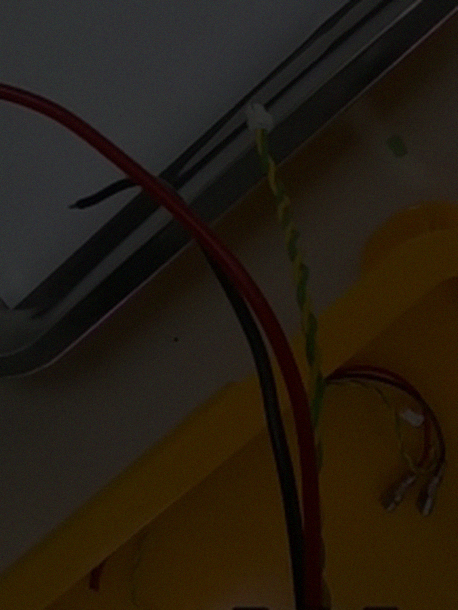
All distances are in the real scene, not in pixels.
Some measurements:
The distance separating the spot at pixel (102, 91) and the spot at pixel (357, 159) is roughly 0.09 meters.
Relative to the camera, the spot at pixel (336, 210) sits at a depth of 0.30 meters.
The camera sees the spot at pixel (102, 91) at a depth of 0.29 meters.
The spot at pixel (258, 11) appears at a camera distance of 0.27 meters.
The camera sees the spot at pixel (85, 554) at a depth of 0.28 meters.
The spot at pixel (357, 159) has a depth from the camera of 0.29 meters.
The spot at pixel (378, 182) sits 0.29 meters from the camera.
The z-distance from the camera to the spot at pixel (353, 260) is 0.30 meters.
